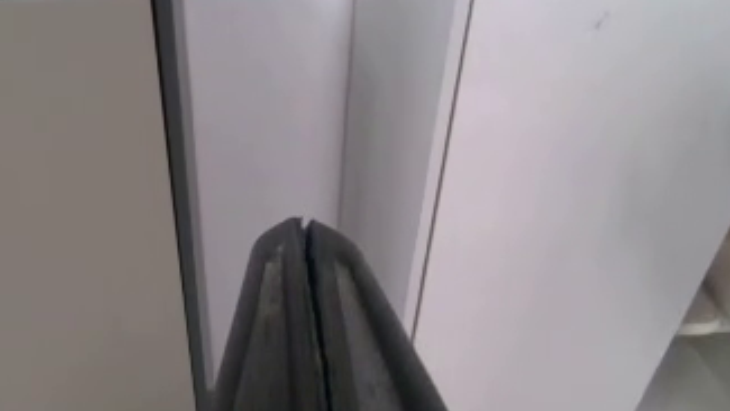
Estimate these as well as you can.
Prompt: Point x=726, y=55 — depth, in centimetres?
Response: 53 cm.

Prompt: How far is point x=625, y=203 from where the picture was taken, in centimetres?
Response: 60 cm.

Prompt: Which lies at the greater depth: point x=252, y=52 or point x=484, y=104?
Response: Point x=252, y=52.

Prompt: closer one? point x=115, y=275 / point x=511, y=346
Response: Point x=115, y=275.

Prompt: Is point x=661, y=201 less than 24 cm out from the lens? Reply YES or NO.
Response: NO.

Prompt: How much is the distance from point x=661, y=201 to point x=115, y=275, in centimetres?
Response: 42 cm.

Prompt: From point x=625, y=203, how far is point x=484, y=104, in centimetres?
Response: 16 cm.

